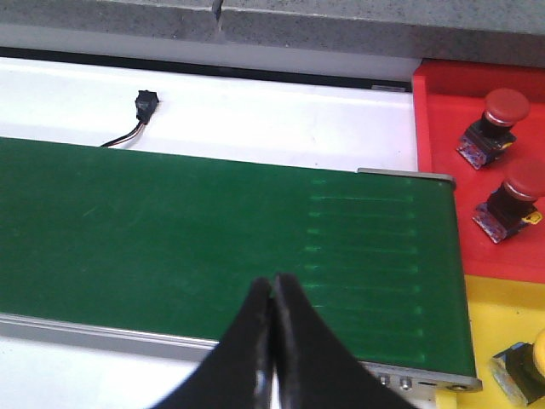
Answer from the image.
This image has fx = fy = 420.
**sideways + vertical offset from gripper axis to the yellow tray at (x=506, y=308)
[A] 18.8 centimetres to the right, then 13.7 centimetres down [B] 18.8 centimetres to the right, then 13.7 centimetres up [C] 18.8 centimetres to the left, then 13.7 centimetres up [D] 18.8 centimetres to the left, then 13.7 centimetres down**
A

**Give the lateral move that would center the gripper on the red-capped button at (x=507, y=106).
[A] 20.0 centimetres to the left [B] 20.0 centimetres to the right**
B

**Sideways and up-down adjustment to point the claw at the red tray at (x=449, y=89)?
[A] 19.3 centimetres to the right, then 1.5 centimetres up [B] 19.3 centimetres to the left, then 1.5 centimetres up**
A

